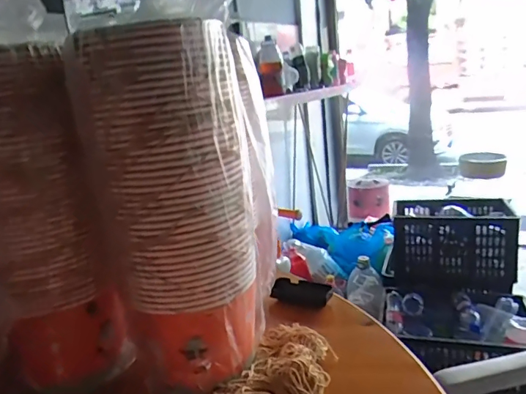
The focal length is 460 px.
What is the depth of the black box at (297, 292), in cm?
77.8
